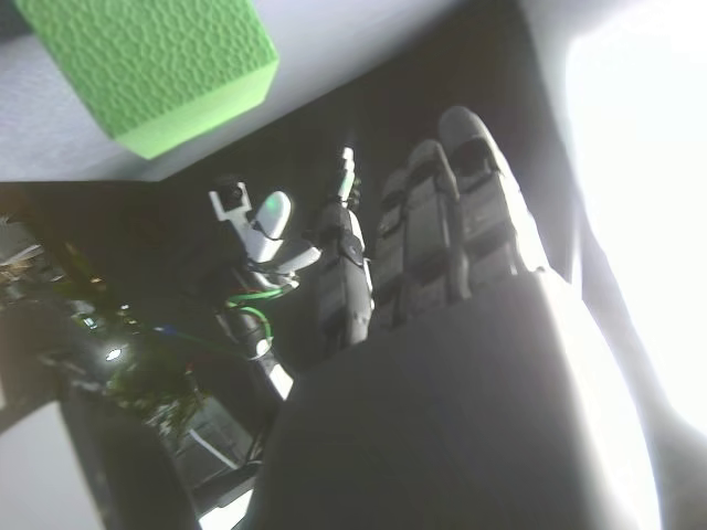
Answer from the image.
How far is pixel [231, 43] located from pixel [94, 91], in cm? Reply in plain English.
Pixel [94, 91] lies at a distance from pixel [231, 43] of about 4.2 cm.
How far is pixel [570, 114] located from pixel [192, 28], in cm? Reply in plain English.
Pixel [192, 28] lies at a distance from pixel [570, 114] of about 57.2 cm.
How far is pixel [660, 53] located from pixel [634, 69], in cm? Reply in plain English.
Pixel [634, 69] lies at a distance from pixel [660, 53] of about 3.0 cm.
How far away does pixel [192, 28] sit from the point where this was shot, in cm? Reply in plain English.
Pixel [192, 28] has a depth from the camera of 11.0 cm.
